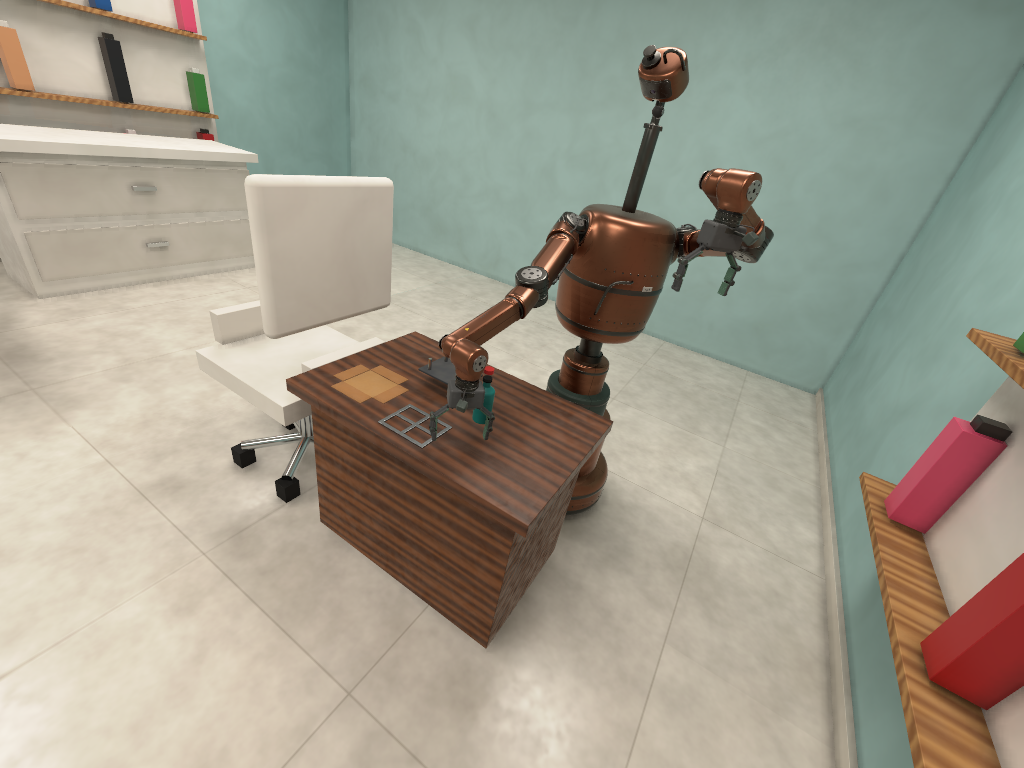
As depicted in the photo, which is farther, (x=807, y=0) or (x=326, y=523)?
(x=807, y=0)

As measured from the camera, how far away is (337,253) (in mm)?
1545

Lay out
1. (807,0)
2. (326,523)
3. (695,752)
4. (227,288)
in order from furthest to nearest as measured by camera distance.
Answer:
(227,288) → (807,0) → (326,523) → (695,752)

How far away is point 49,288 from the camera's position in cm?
309.0

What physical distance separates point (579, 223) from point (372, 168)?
5072mm

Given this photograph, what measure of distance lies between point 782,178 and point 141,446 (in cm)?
458.9

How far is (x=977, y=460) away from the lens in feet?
4.089

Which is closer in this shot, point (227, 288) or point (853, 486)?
point (853, 486)

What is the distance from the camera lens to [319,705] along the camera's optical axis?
1.303 m

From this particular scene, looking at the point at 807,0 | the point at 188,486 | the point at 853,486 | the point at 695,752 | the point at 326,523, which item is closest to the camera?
the point at 695,752

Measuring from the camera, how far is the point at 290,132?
497.0 centimetres

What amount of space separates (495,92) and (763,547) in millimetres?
4635

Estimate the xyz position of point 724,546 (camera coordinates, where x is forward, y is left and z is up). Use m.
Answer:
(2.129, -1.044, -0.798)

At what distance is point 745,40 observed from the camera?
3.283m

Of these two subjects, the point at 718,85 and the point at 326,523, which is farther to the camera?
the point at 718,85

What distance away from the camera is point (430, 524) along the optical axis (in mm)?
1385

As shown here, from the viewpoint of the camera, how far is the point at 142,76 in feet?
12.136

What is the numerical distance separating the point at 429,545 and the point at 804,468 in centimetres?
259.9

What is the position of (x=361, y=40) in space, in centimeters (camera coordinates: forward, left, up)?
(502.6, 174.5, 398.4)

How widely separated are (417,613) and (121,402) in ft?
6.576

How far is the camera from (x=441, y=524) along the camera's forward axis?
4.439ft

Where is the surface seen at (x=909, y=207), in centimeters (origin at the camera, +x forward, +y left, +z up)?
(313.7, -287.8, 127.8)

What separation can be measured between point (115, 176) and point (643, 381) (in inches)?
166.93
